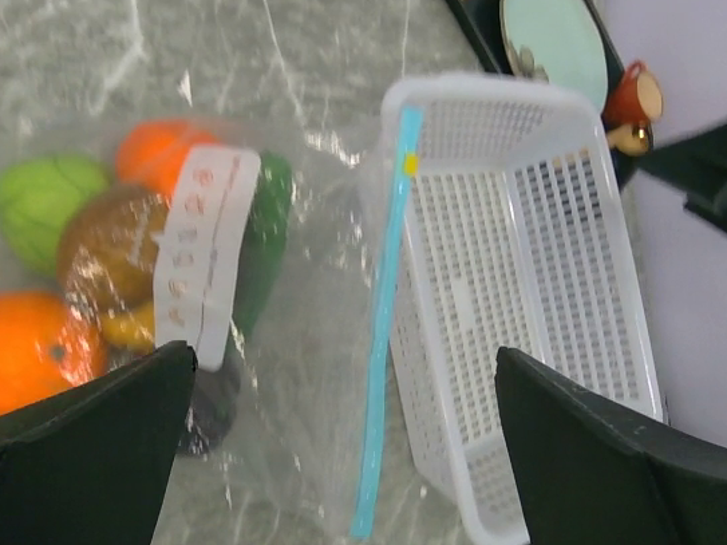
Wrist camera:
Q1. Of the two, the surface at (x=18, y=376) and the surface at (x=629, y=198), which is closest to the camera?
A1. Closer: the surface at (x=18, y=376)

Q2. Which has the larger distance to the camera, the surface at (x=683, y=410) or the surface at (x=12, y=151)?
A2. The surface at (x=683, y=410) is the more distant one.

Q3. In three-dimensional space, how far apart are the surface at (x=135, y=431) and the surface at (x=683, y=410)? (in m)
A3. That's roughly 0.807 meters.

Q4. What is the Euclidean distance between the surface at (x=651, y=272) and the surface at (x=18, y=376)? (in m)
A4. Roughly 0.770 meters in a straight line.

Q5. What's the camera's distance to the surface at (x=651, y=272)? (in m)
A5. 0.750 meters, roughly.

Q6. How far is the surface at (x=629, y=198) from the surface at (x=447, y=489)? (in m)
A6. About 0.529 meters, straight-line.

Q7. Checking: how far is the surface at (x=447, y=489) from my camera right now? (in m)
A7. It's 0.399 meters away.

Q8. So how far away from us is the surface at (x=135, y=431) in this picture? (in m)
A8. The surface at (x=135, y=431) sits about 0.112 meters away.

